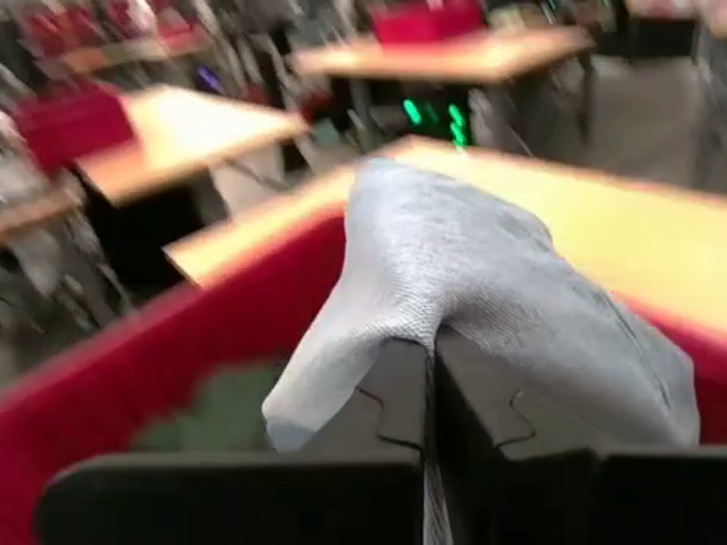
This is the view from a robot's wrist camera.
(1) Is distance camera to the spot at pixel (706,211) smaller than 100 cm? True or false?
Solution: true
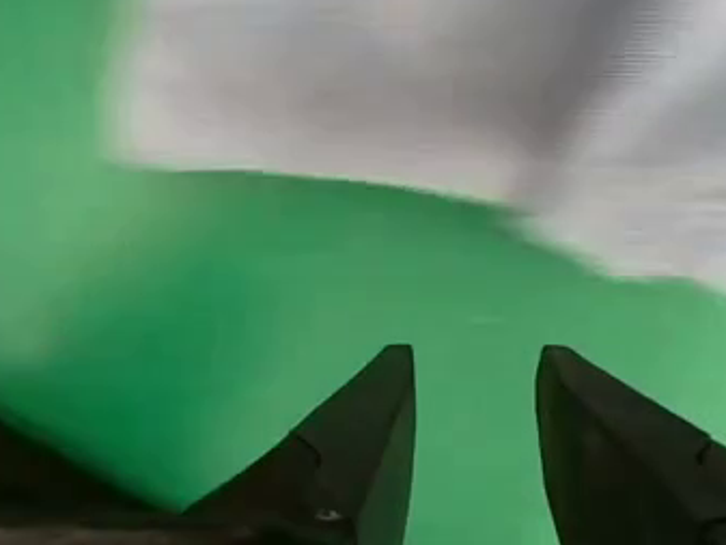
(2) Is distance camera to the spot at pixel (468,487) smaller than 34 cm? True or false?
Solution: true
